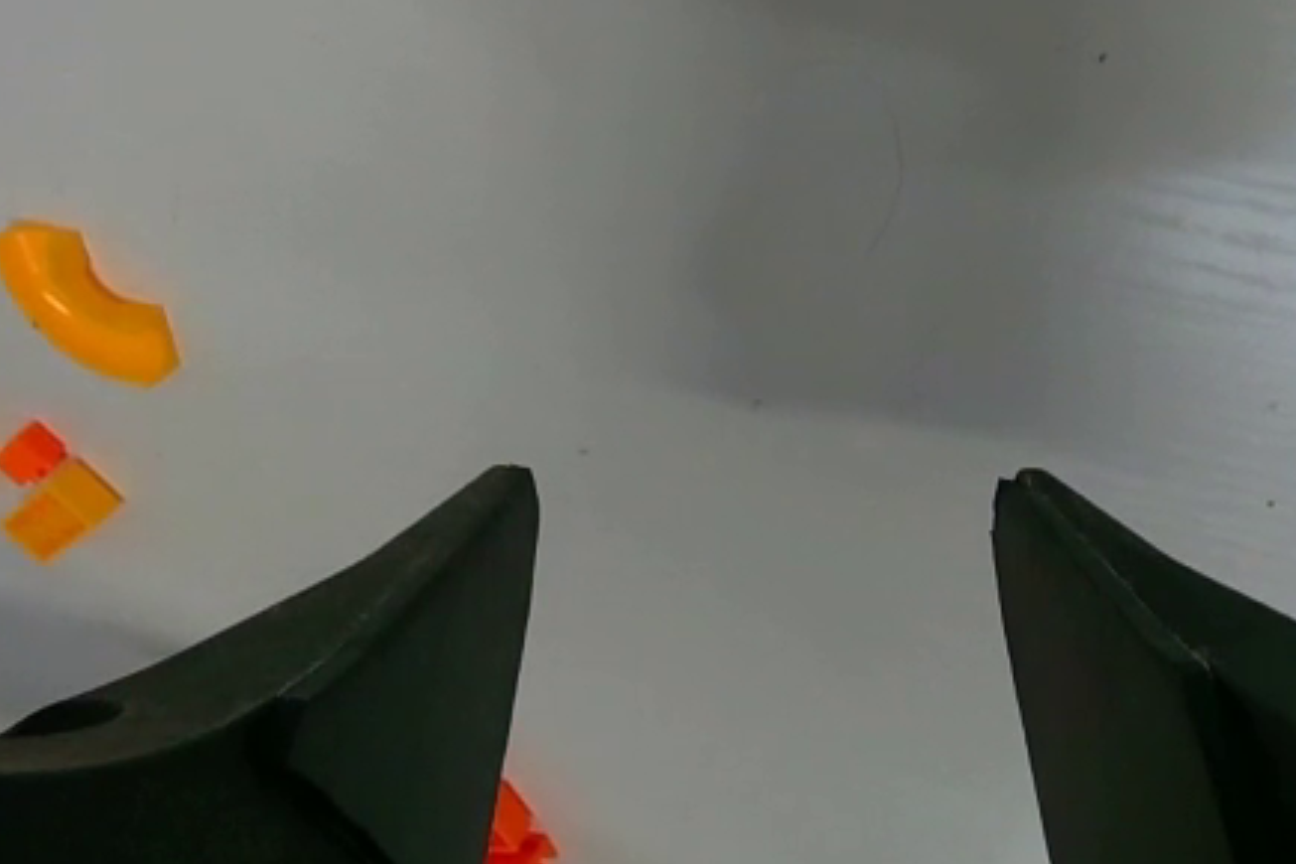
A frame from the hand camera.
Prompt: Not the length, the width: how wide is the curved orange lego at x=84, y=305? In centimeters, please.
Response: 1.8 cm

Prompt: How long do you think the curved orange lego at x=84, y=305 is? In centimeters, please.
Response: 4.4 cm

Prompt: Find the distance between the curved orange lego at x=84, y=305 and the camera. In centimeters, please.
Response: 25.1 cm

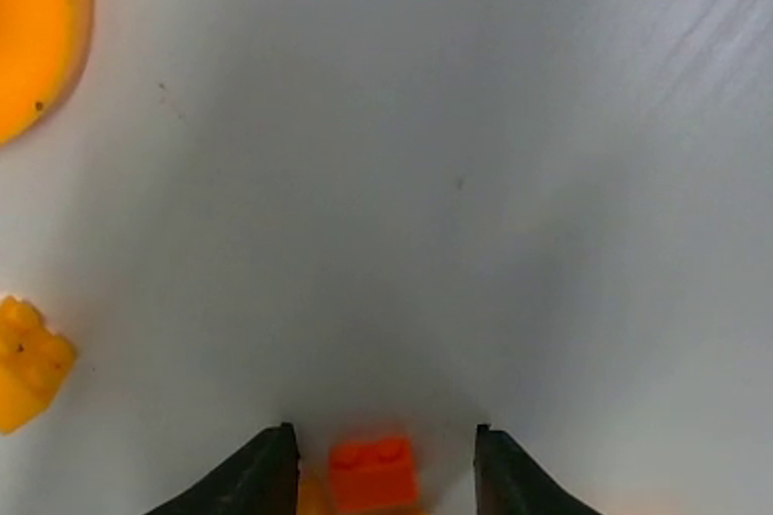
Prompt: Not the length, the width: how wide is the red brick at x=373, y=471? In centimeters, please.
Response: 1.7 cm

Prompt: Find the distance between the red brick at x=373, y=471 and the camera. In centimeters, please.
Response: 14.9 cm

